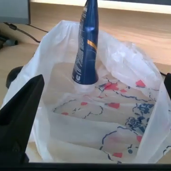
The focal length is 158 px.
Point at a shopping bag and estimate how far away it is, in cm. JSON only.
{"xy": [104, 118], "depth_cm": 27.3}
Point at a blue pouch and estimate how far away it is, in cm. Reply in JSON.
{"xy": [86, 45], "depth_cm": 27.2}
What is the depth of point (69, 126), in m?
0.245
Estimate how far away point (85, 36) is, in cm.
26.6
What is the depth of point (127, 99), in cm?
32.6
